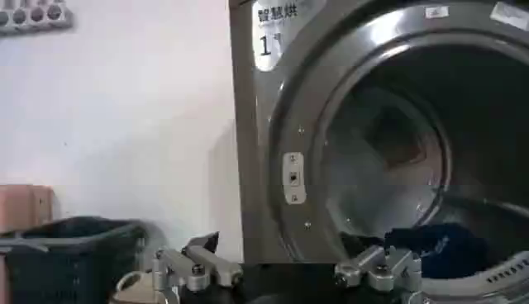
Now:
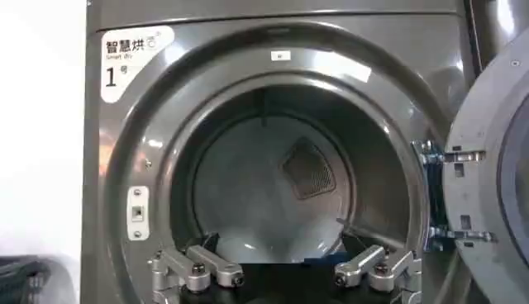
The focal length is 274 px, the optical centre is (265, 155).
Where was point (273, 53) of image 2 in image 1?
[428, 9]
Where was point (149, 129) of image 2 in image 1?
[298, 97]
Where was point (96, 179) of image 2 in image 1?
[255, 147]
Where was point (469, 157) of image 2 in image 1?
out of view
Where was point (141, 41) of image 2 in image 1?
[294, 7]
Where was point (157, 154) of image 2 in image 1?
[310, 121]
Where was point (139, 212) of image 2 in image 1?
[294, 178]
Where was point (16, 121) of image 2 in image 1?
[109, 99]
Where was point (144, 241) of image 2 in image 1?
[300, 205]
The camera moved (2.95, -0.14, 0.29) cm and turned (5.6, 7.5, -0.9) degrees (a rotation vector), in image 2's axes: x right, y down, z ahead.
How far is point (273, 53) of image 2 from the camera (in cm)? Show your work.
Same point in image 1: (428, 9)
Lens distortion: small
Without the rotation = (428, 9) rotated by (-5.6, -7.5, 0.9) degrees = (379, 52)
Shift in x = 379 - 273 = 106 px
Pixels from centre = 379 - 265 = 114 px
Depth = (focal length * move right - pixels from centre * move ahead) / shift = (274 * 2.95 - 114 * 0.29) / 106 = (808.3 - 33.06) / 106 = 775.24 / 106 = 7.3 cm
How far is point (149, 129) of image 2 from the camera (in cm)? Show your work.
Same point in image 1: (298, 97)
Lens distortion: small
Without the rotation = (298, 97) rotated by (-5.6, -7.5, 0.9) degrees = (262, 125)
Shift in x = 262 - 149 = 113 px
Pixels from centre = 262 - 265 = -3 px
Depth = (focal length * move right - pixels from centre * move ahead) / shift = (274 * 2.95 - (-3) * 0.29) / 113 = (808.3 - (-0.87)) / 113 = 809.17 / 113 = 7.2 cm
